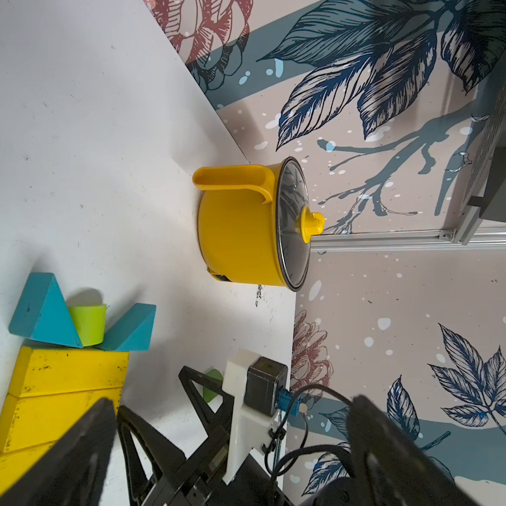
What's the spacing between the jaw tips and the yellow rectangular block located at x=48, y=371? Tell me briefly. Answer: That's about 6.8 in.
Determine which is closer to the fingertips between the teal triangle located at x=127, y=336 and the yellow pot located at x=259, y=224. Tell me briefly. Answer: the teal triangle
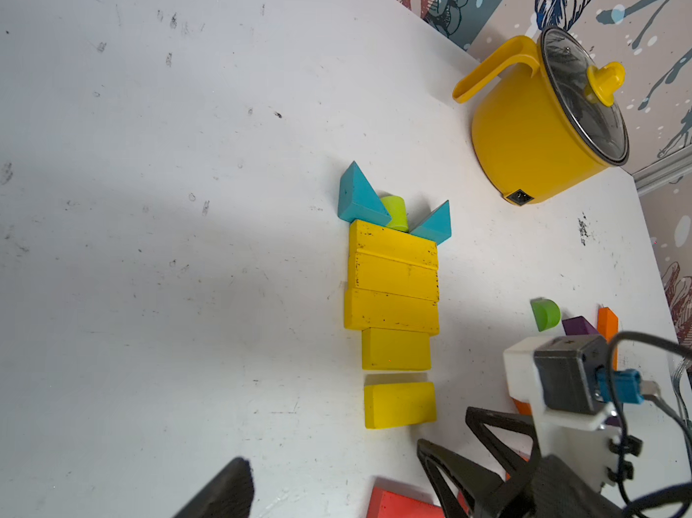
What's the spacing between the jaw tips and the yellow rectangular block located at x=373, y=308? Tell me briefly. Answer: That's about 7.3 in.
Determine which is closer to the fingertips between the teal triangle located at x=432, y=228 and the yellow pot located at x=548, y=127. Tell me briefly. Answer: the teal triangle
